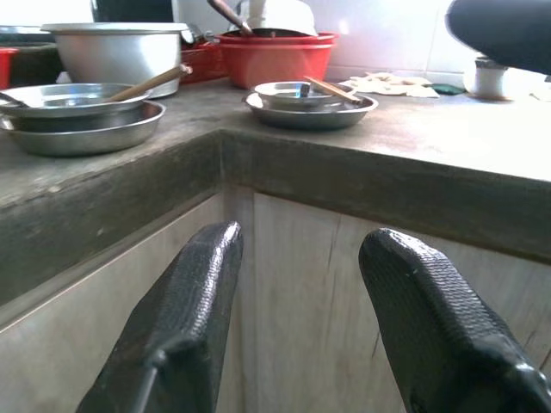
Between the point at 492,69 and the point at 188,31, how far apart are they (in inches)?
24.06

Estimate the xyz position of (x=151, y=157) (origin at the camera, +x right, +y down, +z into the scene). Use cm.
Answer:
(-13.5, -5.1, 37.5)

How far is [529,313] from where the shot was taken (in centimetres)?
39.2

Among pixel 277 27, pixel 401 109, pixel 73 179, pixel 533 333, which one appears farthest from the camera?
pixel 277 27

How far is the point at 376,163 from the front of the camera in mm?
383

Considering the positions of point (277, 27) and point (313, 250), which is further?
point (277, 27)

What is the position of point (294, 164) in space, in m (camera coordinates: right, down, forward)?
(0.022, -0.051, 0.435)

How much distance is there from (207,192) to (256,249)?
134mm

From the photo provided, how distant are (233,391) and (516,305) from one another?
0.567m

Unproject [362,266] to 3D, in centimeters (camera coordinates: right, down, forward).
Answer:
(2.5, 1.8, 10.4)

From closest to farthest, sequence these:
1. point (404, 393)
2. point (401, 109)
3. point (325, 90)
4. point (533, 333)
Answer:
point (404, 393), point (533, 333), point (325, 90), point (401, 109)

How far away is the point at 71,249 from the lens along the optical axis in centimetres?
31.5

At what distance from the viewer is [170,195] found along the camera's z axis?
1.365 feet

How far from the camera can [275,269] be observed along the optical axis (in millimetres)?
561

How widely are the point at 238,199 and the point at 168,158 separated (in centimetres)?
14.0

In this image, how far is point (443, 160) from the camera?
362mm

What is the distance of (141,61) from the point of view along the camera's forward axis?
593 mm

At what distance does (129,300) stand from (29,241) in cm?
14.5

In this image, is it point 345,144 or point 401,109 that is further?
point 401,109

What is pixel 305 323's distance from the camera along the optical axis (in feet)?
1.907

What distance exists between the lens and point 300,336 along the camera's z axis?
60.2cm

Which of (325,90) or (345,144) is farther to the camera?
(325,90)

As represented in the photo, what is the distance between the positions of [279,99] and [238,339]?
465 mm
